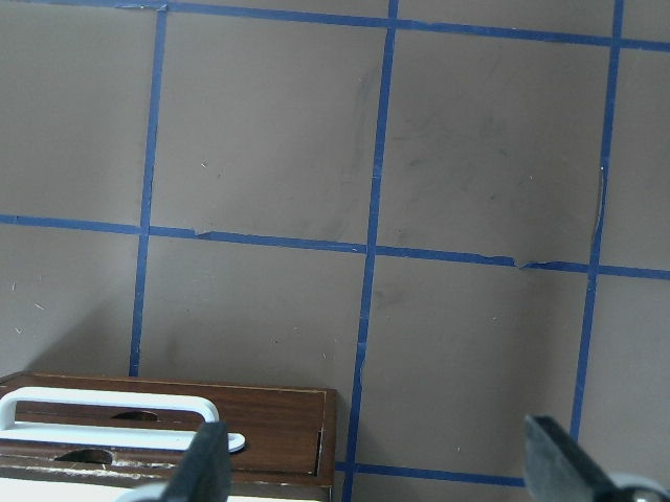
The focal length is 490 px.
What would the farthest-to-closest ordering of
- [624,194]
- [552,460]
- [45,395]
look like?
[624,194] > [45,395] > [552,460]

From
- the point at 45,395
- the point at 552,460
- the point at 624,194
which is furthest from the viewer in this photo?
the point at 624,194

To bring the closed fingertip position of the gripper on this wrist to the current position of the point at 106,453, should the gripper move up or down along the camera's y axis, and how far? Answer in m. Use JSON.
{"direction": "down", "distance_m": 0.088}

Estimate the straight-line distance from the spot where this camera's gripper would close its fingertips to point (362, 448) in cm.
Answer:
39.3

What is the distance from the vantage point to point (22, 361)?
526mm

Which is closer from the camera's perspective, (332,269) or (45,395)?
(45,395)

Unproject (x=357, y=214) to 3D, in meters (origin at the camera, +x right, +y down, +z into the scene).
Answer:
(0.022, -0.040, 0.512)

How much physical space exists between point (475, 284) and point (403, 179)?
135 millimetres

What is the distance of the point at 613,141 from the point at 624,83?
6.1cm

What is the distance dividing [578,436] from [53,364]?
0.570 m

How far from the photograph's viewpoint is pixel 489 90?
1.653 ft

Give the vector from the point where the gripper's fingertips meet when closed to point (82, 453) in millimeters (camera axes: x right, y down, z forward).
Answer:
(-196, 88, 190)

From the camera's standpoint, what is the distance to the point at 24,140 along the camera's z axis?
516 mm

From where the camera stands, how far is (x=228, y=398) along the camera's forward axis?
1.556 feet

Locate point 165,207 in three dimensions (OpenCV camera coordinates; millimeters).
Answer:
(-181, -48, 516)

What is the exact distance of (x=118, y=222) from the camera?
20.36 inches

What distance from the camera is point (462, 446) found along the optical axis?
1.707 feet

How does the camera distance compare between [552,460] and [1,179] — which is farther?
[1,179]

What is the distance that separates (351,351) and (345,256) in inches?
4.01

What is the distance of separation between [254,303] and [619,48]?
18.22 inches

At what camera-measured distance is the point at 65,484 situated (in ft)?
1.025

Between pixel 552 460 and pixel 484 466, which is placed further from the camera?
pixel 484 466

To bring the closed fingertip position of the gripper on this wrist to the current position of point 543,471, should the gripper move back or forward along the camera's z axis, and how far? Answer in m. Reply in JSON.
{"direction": "back", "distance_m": 0.029}

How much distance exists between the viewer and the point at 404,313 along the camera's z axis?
0.515 m

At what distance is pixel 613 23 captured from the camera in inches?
19.63

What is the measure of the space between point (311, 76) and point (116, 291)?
0.307 meters

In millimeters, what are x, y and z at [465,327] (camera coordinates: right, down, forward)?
(136, 80, 515)
